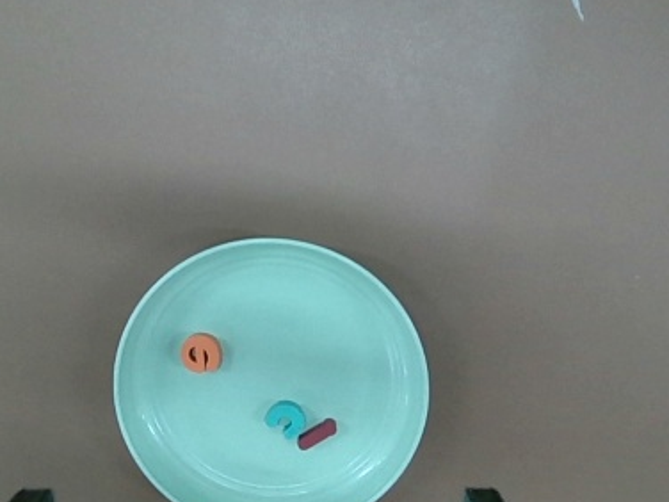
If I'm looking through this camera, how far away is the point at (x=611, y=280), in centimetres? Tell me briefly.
From the lens, the point at (x=611, y=280) is about 45.1 centimetres away.
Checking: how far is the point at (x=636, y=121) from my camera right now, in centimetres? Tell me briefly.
The point at (x=636, y=121) lies at roughly 43.3 centimetres from the camera.
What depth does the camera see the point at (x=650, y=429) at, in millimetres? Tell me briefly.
The point at (x=650, y=429) lies at roughly 471 millimetres from the camera.
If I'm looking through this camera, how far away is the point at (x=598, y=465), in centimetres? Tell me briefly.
Seen from the camera, the point at (x=598, y=465) lies at a depth of 47.5 centimetres.
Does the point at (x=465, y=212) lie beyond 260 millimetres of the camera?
yes
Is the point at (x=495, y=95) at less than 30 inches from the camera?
yes
